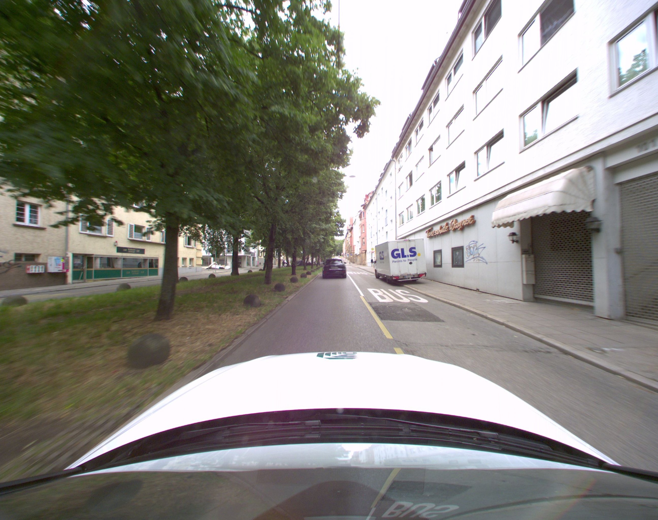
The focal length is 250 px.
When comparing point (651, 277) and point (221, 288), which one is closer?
point (651, 277)

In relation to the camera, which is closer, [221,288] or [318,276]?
[221,288]

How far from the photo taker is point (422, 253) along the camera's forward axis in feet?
49.1

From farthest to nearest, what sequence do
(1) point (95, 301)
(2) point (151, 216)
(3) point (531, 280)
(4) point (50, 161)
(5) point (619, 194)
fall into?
(3) point (531, 280) > (1) point (95, 301) > (5) point (619, 194) > (2) point (151, 216) > (4) point (50, 161)

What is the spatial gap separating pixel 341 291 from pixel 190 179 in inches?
361

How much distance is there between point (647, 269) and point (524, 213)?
283 cm

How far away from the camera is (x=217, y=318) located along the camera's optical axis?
572cm

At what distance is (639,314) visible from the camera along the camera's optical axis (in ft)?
18.3

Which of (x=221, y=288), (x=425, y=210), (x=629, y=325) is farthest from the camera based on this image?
(x=425, y=210)

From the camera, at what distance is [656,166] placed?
16.8 ft

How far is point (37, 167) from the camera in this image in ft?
9.66

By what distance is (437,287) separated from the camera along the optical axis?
1291 centimetres

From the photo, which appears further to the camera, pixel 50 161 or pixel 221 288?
pixel 221 288

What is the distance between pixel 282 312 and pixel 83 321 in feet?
13.7

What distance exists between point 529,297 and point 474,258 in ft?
10.9

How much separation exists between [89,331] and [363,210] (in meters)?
57.5

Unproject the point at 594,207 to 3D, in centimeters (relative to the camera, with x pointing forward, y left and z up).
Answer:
(614, -651, 125)

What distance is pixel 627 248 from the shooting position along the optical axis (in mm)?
5871

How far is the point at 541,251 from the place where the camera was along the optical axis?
27.6ft

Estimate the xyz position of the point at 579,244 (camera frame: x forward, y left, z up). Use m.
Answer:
(6.88, -6.89, 0.38)

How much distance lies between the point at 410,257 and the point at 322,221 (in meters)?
10.3

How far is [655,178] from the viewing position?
5759mm

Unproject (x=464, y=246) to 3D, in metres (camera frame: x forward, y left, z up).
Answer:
(12.39, -6.57, 0.60)
